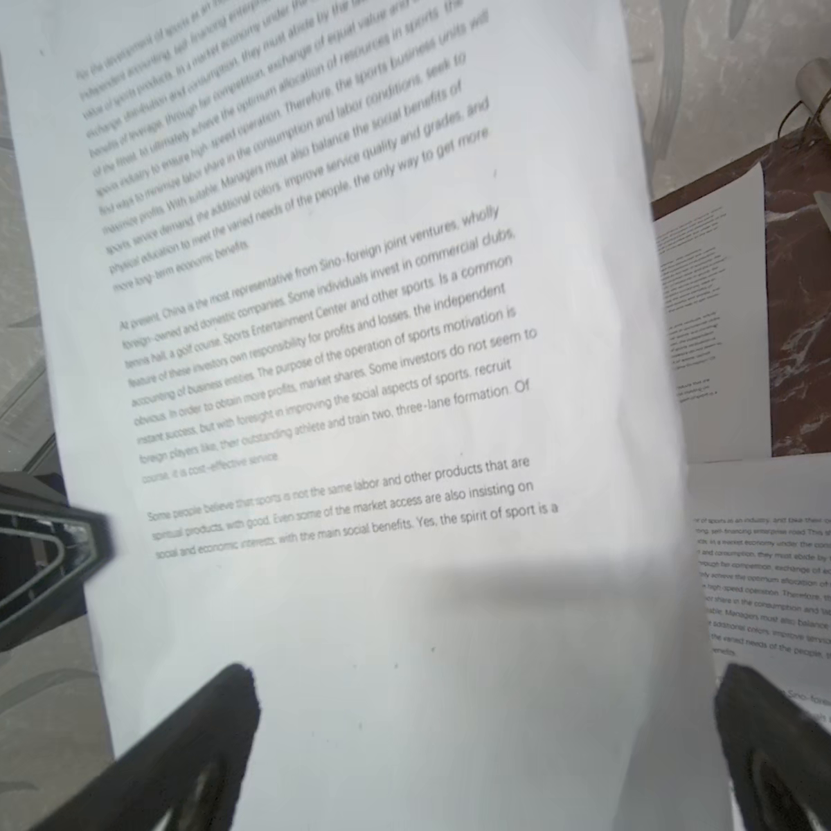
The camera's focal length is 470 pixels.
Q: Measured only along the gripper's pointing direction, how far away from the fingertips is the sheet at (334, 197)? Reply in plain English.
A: The sheet at (334, 197) lies ahead of the gripper tips, along the gripper axis, by 0.095 m.
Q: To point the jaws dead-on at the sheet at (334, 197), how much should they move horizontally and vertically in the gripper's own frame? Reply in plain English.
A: In gripper coordinates, pointing the fingers straight at the sheet at (334, 197) calls for a shift of 0.042 m to the left and 0.080 m up.
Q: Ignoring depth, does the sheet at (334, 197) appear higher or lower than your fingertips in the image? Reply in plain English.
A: In the image, the sheet at (334, 197) appears higher than the fingertips.
